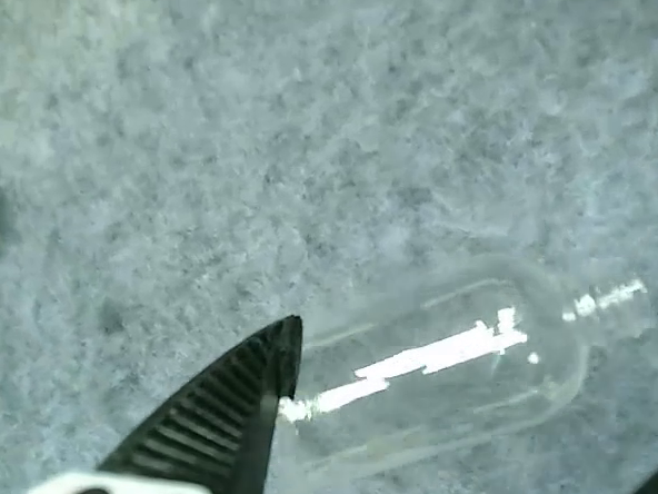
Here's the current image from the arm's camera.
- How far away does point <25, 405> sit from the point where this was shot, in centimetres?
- 18.9 centimetres
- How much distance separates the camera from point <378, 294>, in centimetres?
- 14.5 centimetres
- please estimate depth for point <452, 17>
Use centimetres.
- 12.0 centimetres
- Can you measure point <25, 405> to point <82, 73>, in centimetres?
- 12.3 centimetres
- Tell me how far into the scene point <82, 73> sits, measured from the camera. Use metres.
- 0.145 metres
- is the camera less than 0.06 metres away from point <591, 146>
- No
